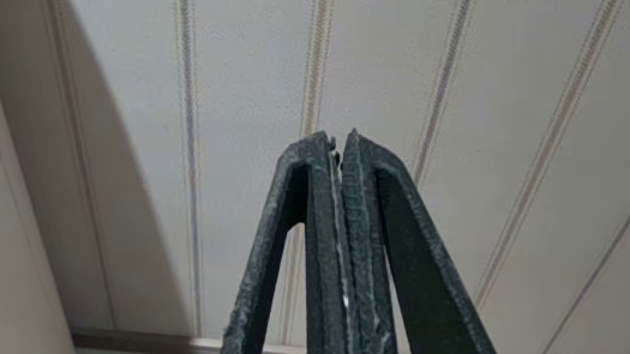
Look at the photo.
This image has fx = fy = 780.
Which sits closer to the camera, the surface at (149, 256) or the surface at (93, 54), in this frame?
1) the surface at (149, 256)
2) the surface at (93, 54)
2)

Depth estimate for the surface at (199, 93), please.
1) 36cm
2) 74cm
2)

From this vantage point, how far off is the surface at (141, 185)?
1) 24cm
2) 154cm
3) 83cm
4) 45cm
3)

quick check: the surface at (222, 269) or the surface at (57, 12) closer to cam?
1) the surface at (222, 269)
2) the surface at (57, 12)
2)

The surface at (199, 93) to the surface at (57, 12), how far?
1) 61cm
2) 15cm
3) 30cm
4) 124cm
2)

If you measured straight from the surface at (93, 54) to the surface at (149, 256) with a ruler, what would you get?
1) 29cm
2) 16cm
1)

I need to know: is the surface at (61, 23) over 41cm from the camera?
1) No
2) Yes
2)

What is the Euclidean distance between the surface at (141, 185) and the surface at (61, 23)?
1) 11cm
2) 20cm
2)

